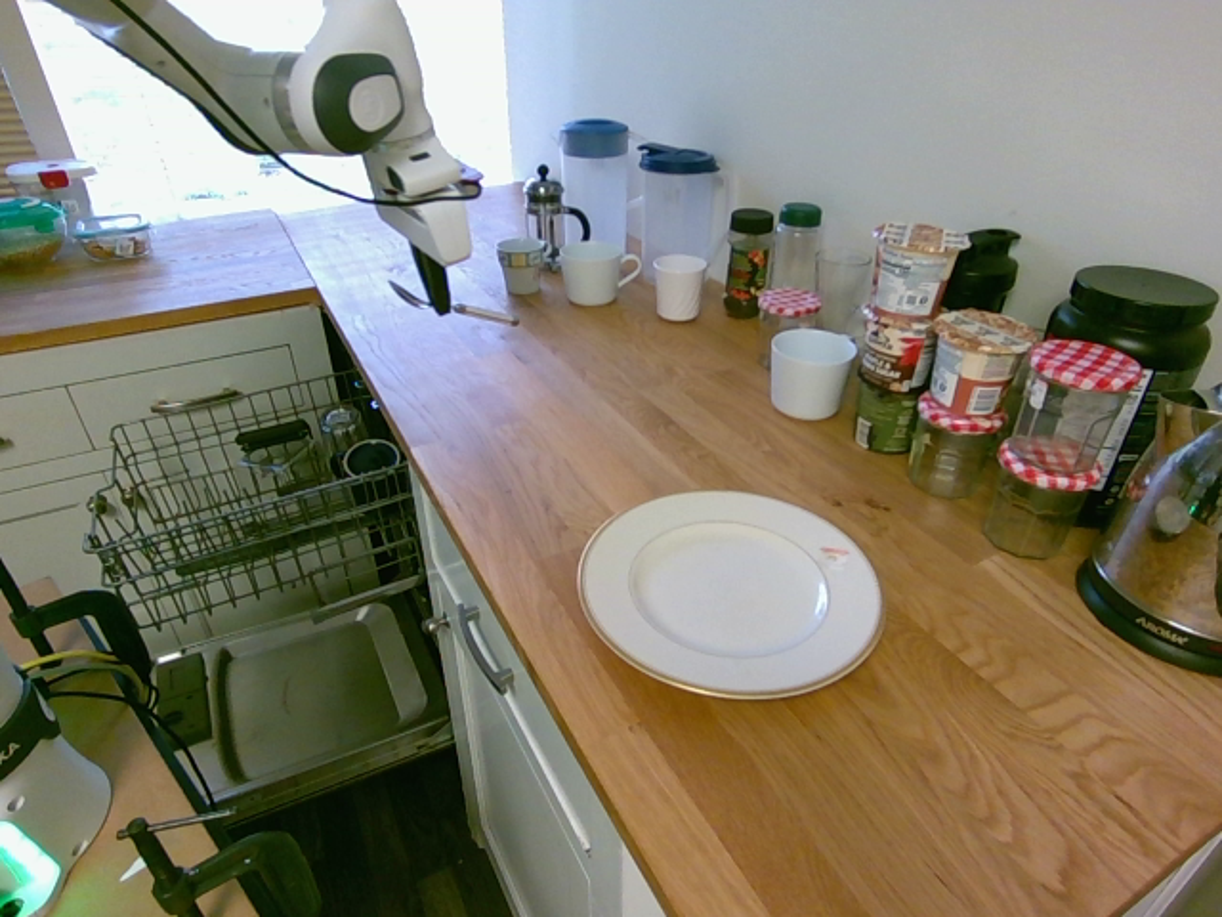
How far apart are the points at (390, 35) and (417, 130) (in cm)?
8.9
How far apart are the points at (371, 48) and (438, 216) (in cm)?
16.0
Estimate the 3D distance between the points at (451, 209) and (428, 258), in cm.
10.4
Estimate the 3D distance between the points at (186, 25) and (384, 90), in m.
0.166
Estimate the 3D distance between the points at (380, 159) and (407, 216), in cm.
7.7
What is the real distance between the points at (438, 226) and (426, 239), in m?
0.044
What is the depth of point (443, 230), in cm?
77.5
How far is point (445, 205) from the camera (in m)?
0.768
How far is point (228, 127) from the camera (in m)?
0.700
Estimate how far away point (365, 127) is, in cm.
68.0
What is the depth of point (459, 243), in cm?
79.0
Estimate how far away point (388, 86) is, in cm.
69.2
